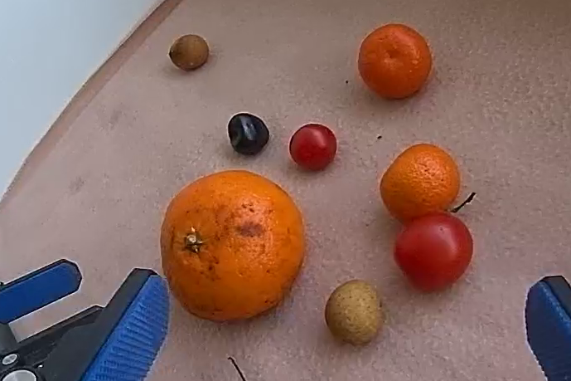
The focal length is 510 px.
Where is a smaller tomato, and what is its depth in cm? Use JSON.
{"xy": [313, 147], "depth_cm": 27.3}
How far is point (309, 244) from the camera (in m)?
0.254
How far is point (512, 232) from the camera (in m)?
0.221
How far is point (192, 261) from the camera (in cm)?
21.6
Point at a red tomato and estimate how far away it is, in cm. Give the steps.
Location: (433, 251)
Edge pixels: (400, 269), (470, 234)
Size in the image = sqrt((470 - 400)**2 + (269 - 234)**2) = 78 px
Physical size ~ 3.2 cm
Depth = focal length * physical size / size in the image = 510 * 3.2 / 78 = 20.9 cm
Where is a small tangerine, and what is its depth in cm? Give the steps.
Location: (418, 180)
Edge pixels: (380, 193), (459, 170)
Size in the image = sqrt((459 - 380)**2 + (193 - 170)**2) = 82 px
Physical size ~ 3.7 cm
Depth = focal length * physical size / size in the image = 510 * 3.7 / 82 = 23.0 cm
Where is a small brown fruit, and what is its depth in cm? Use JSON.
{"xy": [355, 311], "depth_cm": 20.2}
